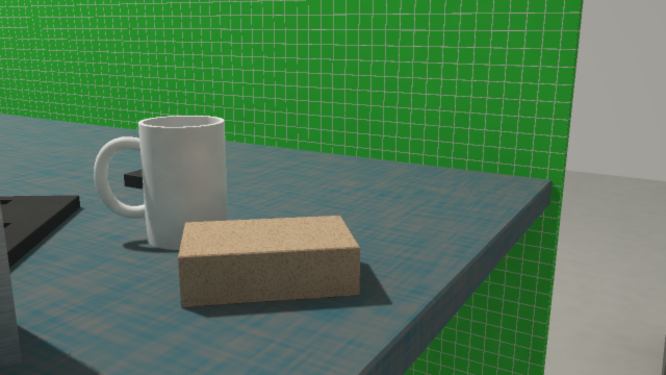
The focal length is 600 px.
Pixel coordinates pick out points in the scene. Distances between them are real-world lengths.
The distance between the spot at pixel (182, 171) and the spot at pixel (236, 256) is 5 inches.
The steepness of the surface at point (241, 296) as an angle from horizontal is 90 degrees.
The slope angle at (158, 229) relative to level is 90 degrees.
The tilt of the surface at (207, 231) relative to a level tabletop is 0 degrees.
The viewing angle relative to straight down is 75 degrees.
